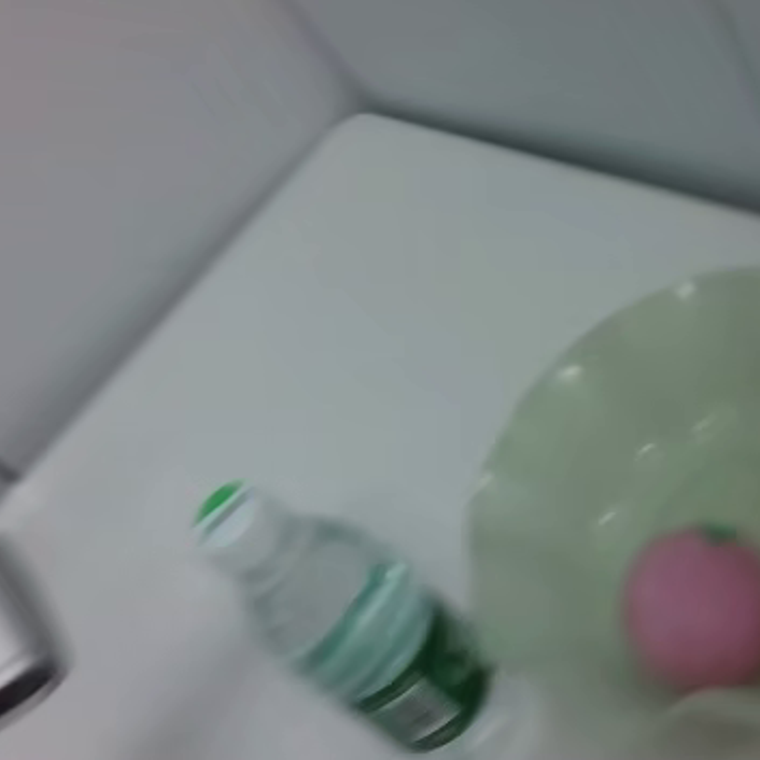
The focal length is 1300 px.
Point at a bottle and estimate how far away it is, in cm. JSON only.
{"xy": [356, 625], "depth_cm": 49.6}
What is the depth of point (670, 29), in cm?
60.9
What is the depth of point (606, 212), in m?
0.740
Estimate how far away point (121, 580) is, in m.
0.771
